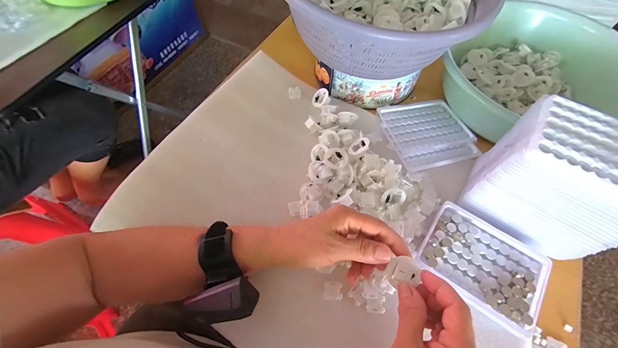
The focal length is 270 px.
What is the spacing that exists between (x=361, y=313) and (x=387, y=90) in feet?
1.068

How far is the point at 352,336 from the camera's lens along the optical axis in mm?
294

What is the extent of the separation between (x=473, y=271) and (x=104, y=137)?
948 millimetres

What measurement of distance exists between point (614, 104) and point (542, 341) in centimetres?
36.9

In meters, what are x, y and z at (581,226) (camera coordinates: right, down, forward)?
(0.282, 0.055, 0.279)

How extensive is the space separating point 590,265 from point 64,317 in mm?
1521

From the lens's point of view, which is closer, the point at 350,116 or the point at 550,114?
the point at 550,114

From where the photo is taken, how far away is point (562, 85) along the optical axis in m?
0.465

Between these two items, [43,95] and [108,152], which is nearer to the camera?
[43,95]

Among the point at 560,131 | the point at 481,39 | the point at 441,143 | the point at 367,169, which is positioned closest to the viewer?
the point at 560,131

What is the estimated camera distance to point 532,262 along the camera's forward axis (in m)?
0.315

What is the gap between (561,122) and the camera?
0.866ft

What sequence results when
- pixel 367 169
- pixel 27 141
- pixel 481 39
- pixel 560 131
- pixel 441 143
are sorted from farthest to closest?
pixel 27 141 → pixel 481 39 → pixel 441 143 → pixel 367 169 → pixel 560 131

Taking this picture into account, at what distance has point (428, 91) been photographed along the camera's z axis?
1.717 feet

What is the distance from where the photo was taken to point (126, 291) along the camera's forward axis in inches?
10.82

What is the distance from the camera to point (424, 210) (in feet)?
1.183

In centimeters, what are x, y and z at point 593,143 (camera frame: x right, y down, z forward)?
(26.5, -2.8, 25.2)

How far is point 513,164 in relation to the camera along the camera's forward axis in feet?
0.893

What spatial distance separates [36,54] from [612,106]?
104.1 centimetres

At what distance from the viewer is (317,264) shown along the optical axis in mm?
269

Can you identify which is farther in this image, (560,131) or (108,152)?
(108,152)

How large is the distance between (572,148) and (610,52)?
0.943 ft

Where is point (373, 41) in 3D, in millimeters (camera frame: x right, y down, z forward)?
(72, -147, 300)
